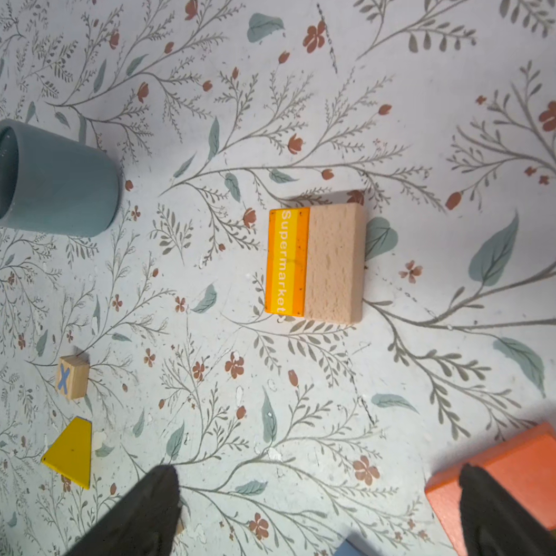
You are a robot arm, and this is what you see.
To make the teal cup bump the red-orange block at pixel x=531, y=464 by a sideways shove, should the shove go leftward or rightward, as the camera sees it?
rightward

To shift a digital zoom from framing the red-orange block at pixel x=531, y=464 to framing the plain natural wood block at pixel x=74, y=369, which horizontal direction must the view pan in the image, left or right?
left

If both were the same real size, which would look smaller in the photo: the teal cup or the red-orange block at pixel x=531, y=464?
the teal cup

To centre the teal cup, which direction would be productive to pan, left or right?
left

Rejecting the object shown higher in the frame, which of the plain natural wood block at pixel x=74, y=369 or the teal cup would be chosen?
the plain natural wood block

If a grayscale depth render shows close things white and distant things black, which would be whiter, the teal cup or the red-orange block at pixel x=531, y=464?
the red-orange block

